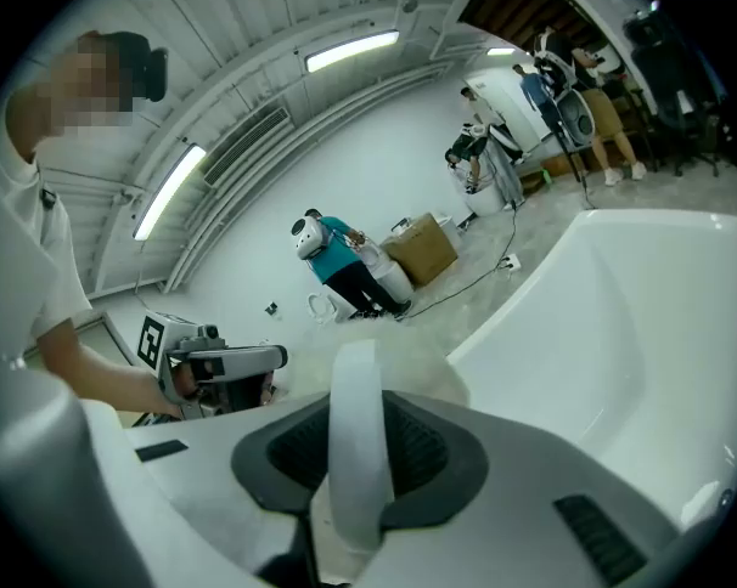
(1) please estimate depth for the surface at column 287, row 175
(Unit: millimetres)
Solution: 2273 mm.
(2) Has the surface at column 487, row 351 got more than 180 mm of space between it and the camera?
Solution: Yep.
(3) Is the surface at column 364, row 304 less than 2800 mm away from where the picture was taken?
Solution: Yep.
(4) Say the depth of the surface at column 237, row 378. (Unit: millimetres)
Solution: 154 mm.
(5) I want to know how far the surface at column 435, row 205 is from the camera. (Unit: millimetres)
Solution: 2619 mm.
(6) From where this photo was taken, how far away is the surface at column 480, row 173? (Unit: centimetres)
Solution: 208.5 cm.
